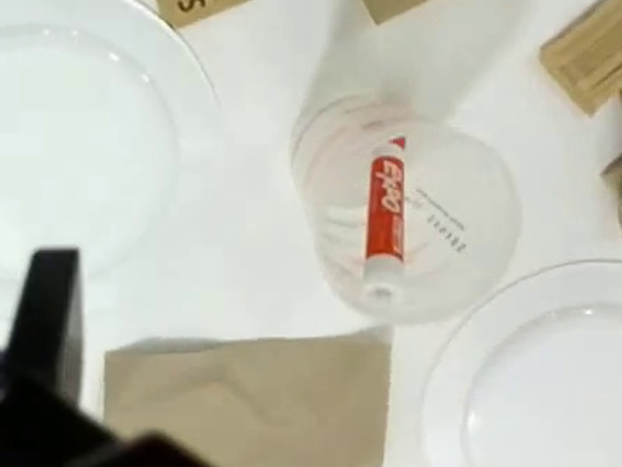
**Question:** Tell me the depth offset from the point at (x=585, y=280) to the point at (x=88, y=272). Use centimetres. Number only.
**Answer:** -8.2

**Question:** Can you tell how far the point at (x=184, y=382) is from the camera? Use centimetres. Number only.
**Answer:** 59.1

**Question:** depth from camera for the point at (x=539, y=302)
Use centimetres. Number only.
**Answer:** 62.9

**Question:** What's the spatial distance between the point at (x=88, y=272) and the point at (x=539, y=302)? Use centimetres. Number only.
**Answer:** 26.2

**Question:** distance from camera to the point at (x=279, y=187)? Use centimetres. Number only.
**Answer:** 56.1

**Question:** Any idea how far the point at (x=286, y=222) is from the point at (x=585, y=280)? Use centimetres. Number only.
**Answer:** 18.3

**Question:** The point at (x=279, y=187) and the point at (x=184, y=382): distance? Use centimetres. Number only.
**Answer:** 12.6

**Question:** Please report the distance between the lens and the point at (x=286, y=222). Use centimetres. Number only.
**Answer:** 57.0

